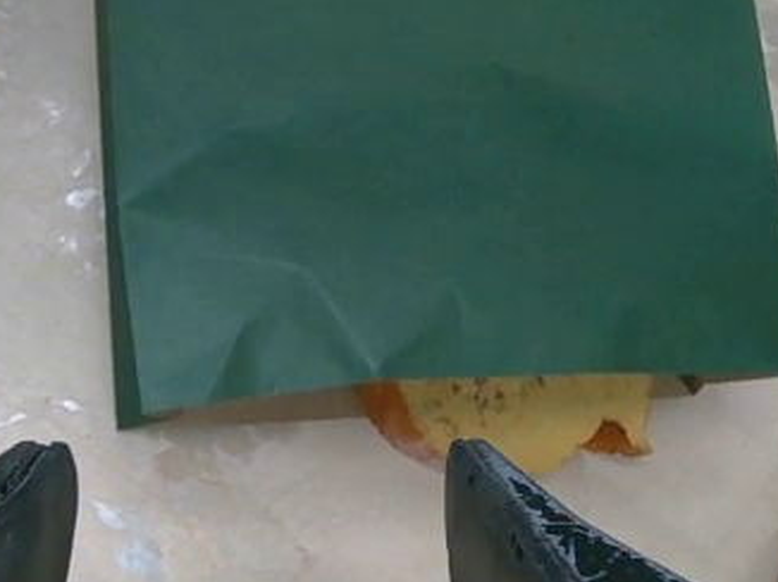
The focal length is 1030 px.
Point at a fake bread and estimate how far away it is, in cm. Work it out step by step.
Pixel: (542, 418)
Endpoints: (379, 430), (648, 422)
Span in pixels = sqrt((648 - 379)^2 + (430 - 422)^2) = 269 px
Physical span: about 10.6 cm
Distance = focal length * physical span / span in pixels = 1030 * 10.6 / 269 = 40.6 cm
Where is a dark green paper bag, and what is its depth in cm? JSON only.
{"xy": [445, 151], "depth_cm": 33.6}
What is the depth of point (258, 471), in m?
0.388
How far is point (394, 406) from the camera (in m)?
0.386
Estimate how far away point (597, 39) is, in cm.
36.3
